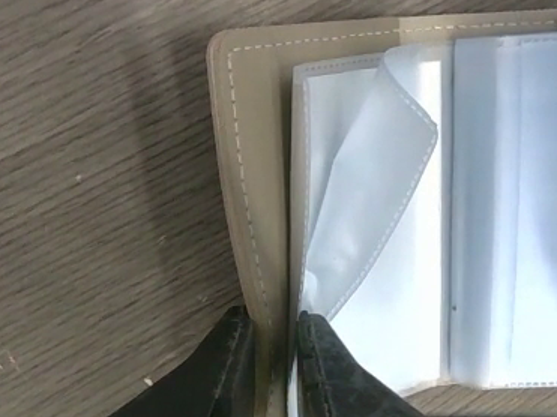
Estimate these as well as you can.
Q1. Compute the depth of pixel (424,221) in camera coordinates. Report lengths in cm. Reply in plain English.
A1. In this image, the depth of pixel (424,221) is roughly 16.5 centimetres.

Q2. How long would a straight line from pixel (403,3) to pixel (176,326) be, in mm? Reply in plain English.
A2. The straight-line distance between pixel (403,3) and pixel (176,326) is 97 millimetres.

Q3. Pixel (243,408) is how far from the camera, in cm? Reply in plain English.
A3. Pixel (243,408) lies at roughly 12.1 centimetres from the camera.

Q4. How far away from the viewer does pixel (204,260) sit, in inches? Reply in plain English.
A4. The range from the camera to pixel (204,260) is 6.2 inches.

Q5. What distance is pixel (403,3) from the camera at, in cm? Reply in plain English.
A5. The distance between the lens and pixel (403,3) is 16.1 centimetres.

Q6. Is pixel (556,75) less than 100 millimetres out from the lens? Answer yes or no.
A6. No

